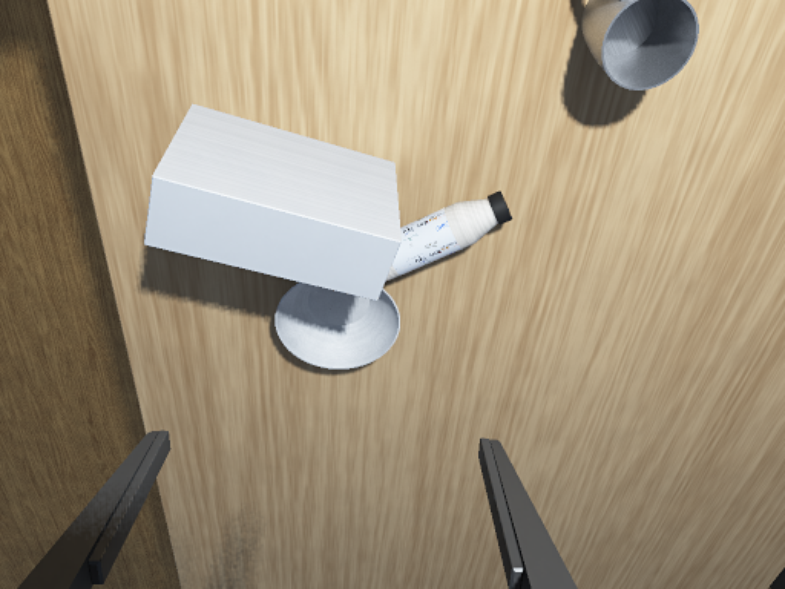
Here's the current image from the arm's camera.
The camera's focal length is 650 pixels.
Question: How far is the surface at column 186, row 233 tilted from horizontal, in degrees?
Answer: 0

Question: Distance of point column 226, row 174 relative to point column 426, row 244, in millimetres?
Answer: 205

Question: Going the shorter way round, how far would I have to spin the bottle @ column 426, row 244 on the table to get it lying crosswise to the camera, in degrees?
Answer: 27

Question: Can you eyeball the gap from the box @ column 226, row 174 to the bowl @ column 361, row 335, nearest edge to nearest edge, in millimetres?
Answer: 48

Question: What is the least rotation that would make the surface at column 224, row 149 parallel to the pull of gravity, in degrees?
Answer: 0

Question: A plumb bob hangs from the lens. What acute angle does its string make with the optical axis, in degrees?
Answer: 37

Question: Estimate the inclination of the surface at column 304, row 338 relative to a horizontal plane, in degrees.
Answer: 50

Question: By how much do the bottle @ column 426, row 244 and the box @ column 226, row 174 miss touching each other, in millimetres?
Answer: 15

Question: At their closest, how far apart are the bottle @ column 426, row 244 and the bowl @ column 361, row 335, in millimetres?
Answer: 9

